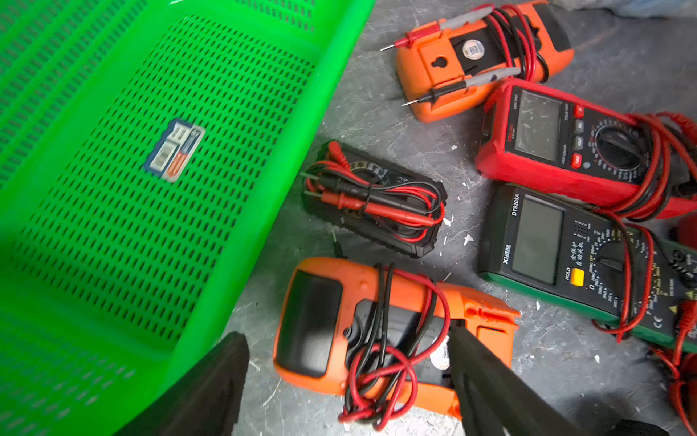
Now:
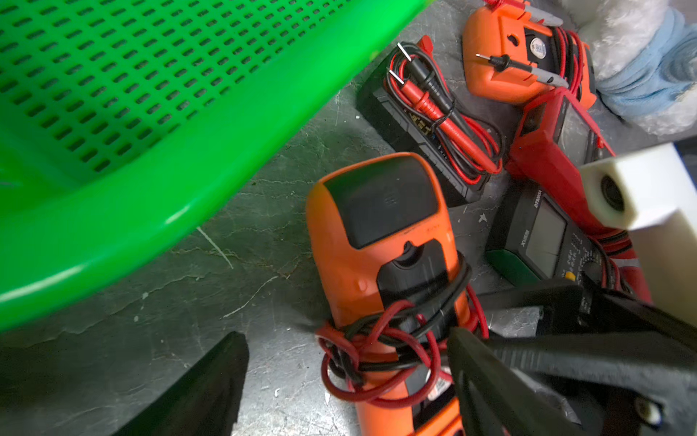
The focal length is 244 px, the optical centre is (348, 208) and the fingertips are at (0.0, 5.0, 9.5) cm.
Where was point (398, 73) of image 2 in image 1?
[313, 190]
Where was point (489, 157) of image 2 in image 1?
[422, 213]
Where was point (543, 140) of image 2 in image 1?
[495, 152]
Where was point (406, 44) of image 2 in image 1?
[310, 168]
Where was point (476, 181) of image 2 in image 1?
[422, 236]
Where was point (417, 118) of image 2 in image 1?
[348, 209]
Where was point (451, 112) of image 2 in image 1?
[370, 196]
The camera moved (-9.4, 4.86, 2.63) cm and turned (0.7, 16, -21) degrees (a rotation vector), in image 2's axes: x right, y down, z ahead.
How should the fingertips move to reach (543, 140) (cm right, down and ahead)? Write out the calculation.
Match in image 1: (495, 152)
Lens distortion: small
Corrected for the turn = (495, 152) rotated by (-0.7, -16, 21) degrees = (423, 200)
Parallax in x = 423 - 543 = -120 px
Pixels from centre = 423 - 348 = 75 px
Depth = (focal length · move right - pixels from centre · move ahead) / parallax = (244 · (-9.4) - 75 · 2.63) / (-120) = (-2293.6 - 197.25) / (-120) = -2490.85 / (-120) = 20.8 cm
Right of the camera ≈ 16.7 cm
Down from the camera ≈ -5.4 cm
Offset = (right, down, depth) - fingertips = (16.7, -5.4, 20.8) - (0.0, 5.0, 9.5) = (16.7, -10.4, 11.3) cm
Between the fingers? no
